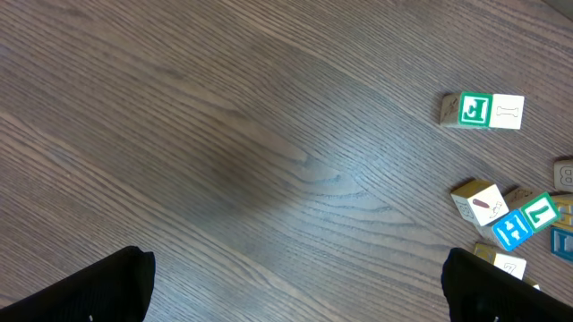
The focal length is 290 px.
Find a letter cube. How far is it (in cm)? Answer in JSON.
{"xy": [478, 199], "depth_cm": 27.0}
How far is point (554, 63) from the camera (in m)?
0.296
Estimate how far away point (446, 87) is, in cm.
29.5
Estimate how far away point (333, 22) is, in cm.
29.0
